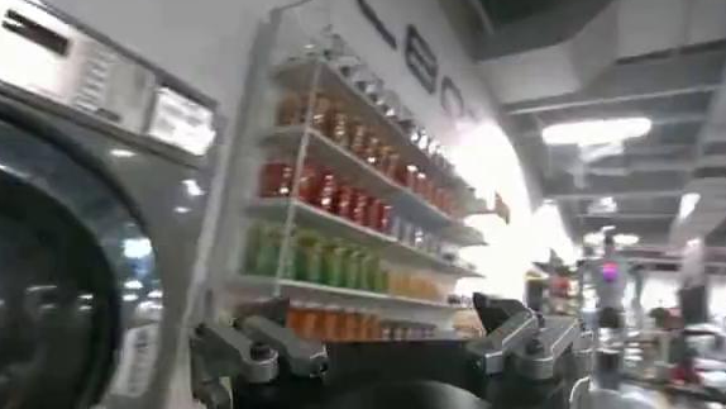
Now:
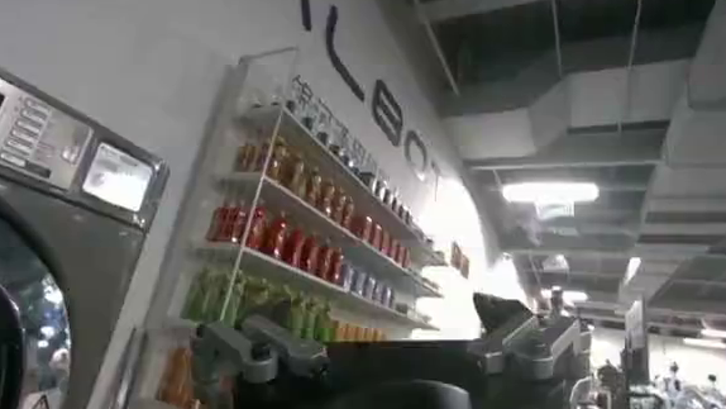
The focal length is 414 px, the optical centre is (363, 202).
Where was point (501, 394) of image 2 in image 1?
on the gripper
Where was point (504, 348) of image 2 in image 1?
on the gripper
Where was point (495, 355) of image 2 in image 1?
on the gripper
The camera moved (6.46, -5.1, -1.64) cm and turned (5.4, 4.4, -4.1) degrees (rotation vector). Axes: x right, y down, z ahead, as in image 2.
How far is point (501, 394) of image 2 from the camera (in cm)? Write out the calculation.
Same point in image 1: it moves with the camera, so can't triangulate
Depth by eye ~ 12.6 cm
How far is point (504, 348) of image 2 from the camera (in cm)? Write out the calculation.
Same point in image 1: it moves with the camera, so can't triangulate
Depth by eye ~ 14.0 cm
